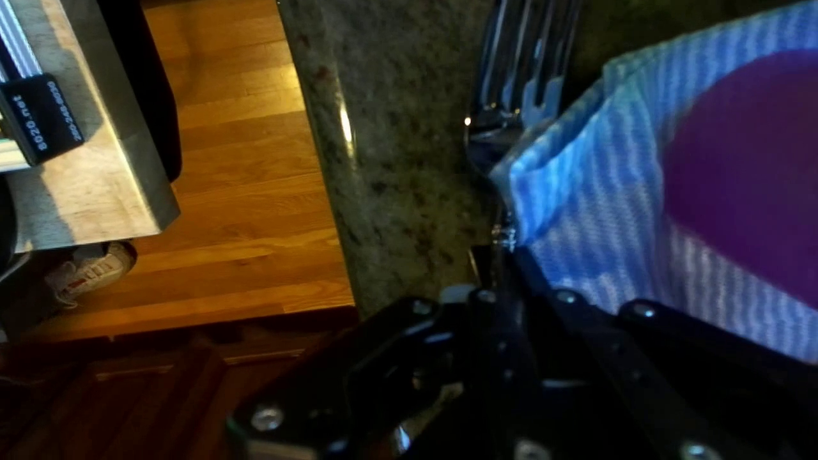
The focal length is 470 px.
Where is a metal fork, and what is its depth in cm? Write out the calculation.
Pixel: (529, 29)
Edges: (477, 76), (560, 93)
Size in the image = √((560 − 477)² + (93 − 76)²) = 85 px
Real size ≈ 3.0 cm
Depth = focal length × real size / size in the image = 470 × 3.0 / 85 = 16.6 cm
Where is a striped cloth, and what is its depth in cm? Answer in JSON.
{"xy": [580, 184], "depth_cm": 16.2}
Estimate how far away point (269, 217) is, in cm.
125.0
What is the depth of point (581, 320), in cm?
11.7
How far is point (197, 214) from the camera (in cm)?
124.4
